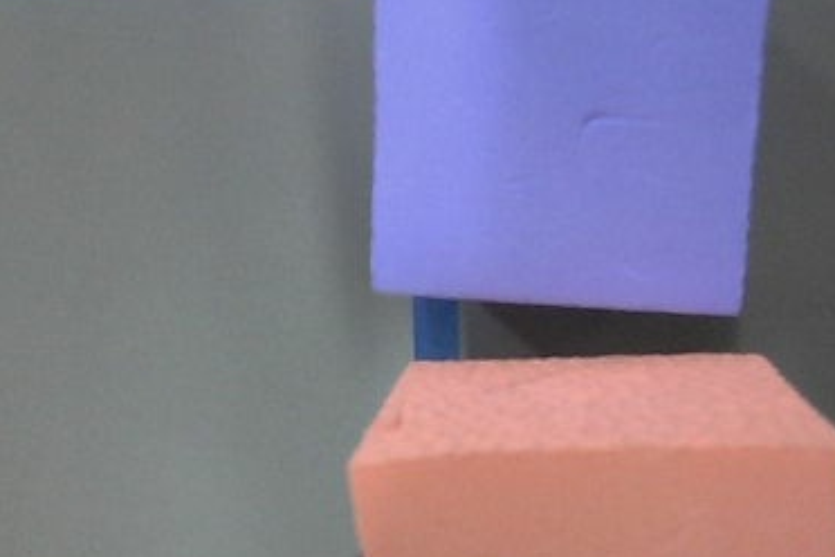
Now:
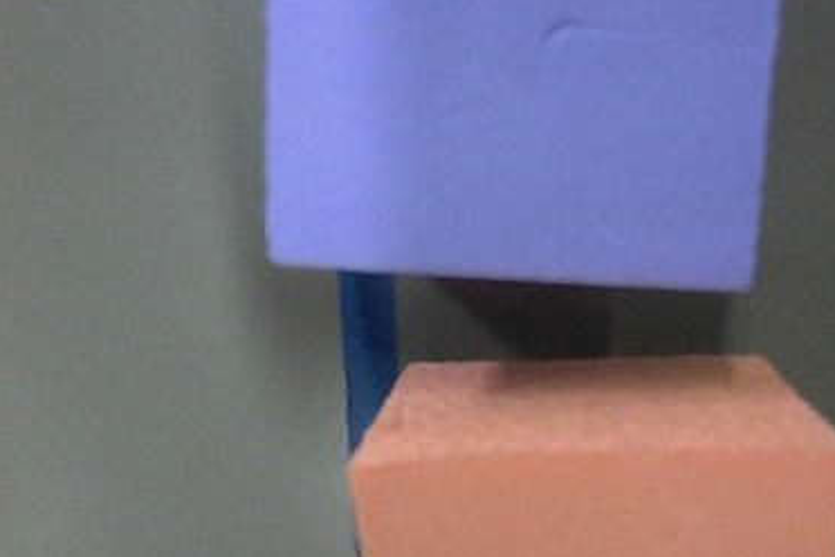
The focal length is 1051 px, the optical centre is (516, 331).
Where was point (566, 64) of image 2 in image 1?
[598, 144]
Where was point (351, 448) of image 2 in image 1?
hidden
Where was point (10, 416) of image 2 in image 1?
[140, 426]
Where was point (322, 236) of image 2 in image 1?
[413, 272]
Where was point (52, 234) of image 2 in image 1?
[181, 276]
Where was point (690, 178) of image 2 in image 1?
[692, 230]
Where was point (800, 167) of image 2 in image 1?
[796, 223]
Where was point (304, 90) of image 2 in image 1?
[402, 164]
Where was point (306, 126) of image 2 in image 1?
[403, 190]
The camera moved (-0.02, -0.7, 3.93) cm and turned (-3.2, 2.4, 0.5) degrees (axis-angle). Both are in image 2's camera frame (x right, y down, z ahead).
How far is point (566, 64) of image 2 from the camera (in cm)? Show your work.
Match in image 1: (598, 144)
Lens distortion: small
Corrected for the turn = (598, 144) rotated by (3.2, -2.4, -0.5) degrees = (553, 83)
Disparity in y = 83 - 64 = 19 px
Pixels from centre = 83 - 331 = -248 px
Depth = (focal length * move down - pixels from centre * move ahead) / disparity = (1051 * (-0.7) - (-248) * 3.93) / 19 = (-735.7 - (-974.64)) / 19 = 238.94 / 19 = 12.6 cm
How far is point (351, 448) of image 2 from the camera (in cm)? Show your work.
Match in image 1: hidden, so can't triangulate
Depth ~ 19.9 cm
